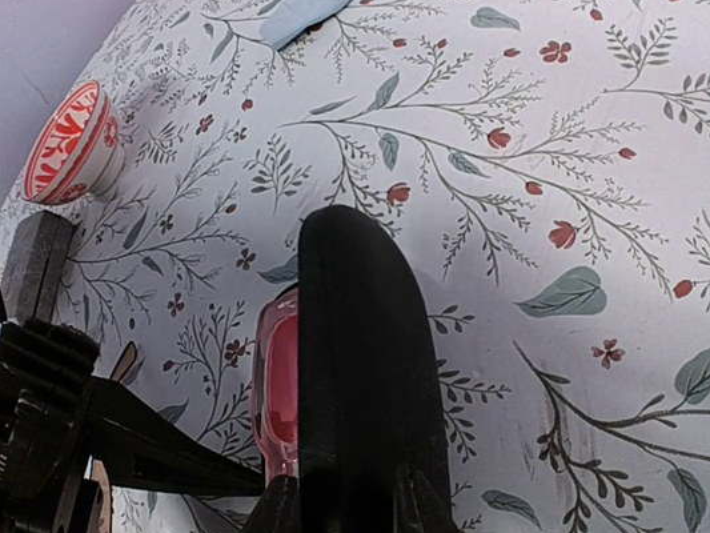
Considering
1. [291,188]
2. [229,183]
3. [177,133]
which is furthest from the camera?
[177,133]

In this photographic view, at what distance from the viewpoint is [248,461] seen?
19.2 cm

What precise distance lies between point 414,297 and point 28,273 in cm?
32.9

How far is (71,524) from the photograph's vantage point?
5.64 inches

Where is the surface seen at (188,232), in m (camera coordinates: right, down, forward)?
(-0.103, -0.021, 0.267)

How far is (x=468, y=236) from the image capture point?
18.4 centimetres

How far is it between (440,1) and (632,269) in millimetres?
196

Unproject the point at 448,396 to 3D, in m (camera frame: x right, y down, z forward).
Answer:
(0.035, 0.049, 0.165)

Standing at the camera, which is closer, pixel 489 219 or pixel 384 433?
pixel 384 433

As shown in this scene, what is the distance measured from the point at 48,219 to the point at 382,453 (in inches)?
14.28

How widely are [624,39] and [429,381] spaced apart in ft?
0.629

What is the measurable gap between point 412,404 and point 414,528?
0.143 feet

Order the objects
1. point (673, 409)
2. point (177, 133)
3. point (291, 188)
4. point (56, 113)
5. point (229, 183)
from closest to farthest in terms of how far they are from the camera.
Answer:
point (673, 409) → point (291, 188) → point (229, 183) → point (177, 133) → point (56, 113)

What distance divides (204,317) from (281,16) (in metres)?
0.233

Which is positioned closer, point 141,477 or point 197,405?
point 141,477

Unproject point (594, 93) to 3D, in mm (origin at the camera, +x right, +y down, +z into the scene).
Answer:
(110, -78, 178)

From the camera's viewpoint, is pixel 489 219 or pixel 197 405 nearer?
pixel 489 219

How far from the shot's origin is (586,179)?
0.168 m

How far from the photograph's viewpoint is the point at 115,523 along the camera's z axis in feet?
0.701

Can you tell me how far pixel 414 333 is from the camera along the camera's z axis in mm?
127

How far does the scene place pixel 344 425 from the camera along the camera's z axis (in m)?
0.096

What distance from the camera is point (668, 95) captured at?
0.161 meters

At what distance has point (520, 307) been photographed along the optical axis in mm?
164
